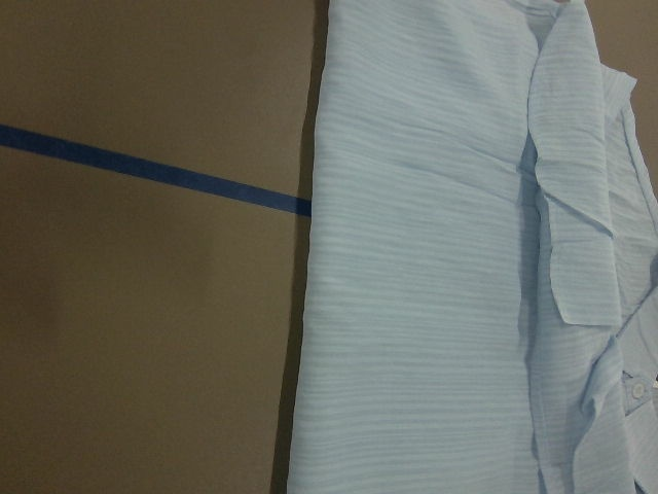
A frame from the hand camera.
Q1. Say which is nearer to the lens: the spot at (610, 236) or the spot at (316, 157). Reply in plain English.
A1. Between the spot at (610, 236) and the spot at (316, 157), the one more in the foreground is the spot at (316, 157).

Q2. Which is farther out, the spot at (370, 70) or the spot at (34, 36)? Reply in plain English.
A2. Given the spot at (370, 70) and the spot at (34, 36), the farther one from the lens is the spot at (370, 70).

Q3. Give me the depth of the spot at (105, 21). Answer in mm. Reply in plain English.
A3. Along the camera's viewing axis, the spot at (105, 21) is 243 millimetres out.

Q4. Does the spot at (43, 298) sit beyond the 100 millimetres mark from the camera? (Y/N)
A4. Y.

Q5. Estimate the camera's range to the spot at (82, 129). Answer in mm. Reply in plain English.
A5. In this image, the depth of the spot at (82, 129) is roughly 233 millimetres.

